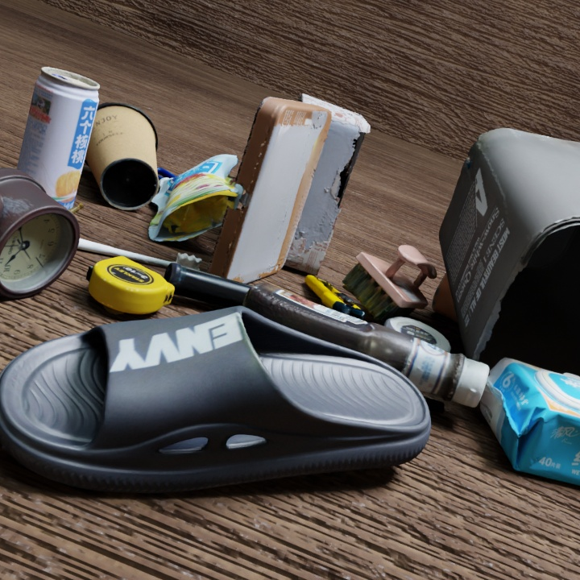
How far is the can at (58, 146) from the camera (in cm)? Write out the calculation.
Edges: (76, 73), (48, 195)
True size parallel to the image plane ≈ 11.1 cm
Apparent size = √((76 - 48)² + (195 - 73)²) = 125 px
Focal length ≈ 740 px
Distance = focal length × true size / apparent size = 740 × 11.1 / 125 = 65.7 cm
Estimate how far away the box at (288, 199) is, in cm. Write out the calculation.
Edges: (314, 97), (248, 282)
True size parallel to the image plane ≈ 20.2 cm
Apparent size = √((314 - 248)² + (282 - 97)²) = 196 px
Distance = focal length × true size / apparent size = 740 × 20.2 / 196 = 76.3 cm
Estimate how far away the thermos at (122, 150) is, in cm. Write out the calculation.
Edges: (122, 104), (122, 210)
True size parallel to the image plane ≈ 11.9 cm
Apparent size = 210 - 104 = 106 px
Distance = focal length × true size / apparent size = 740 × 11.9 / 106 = 83.1 cm
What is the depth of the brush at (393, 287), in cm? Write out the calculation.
Edges: (344, 277), (435, 277)
True size parallel to the image plane ≈ 9.1 cm
Apparent size = 435 - 344 = 91 px
Distance = focal length × true size / apparent size = 740 × 9.1 / 91 = 74.0 cm
